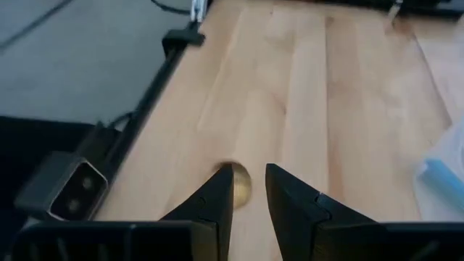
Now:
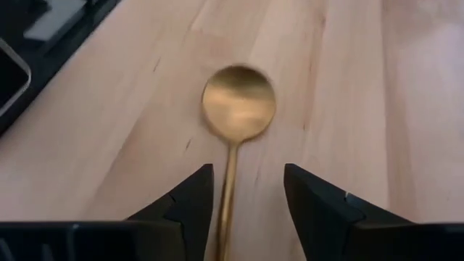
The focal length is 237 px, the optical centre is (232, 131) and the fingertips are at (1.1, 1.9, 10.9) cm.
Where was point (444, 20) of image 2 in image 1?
[365, 89]
